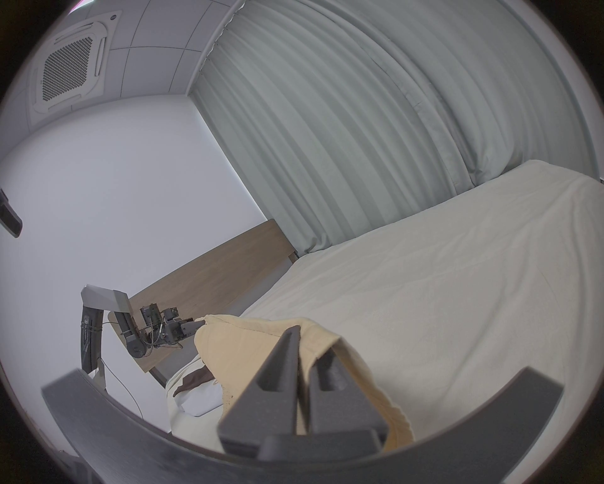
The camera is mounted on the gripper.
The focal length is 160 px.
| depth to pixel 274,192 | 1.412 meters |
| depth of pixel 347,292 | 0.602 meters |
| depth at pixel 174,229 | 1.021 meters |
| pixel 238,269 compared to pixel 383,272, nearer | pixel 383,272 |
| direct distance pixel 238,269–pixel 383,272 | 1.006 meters |
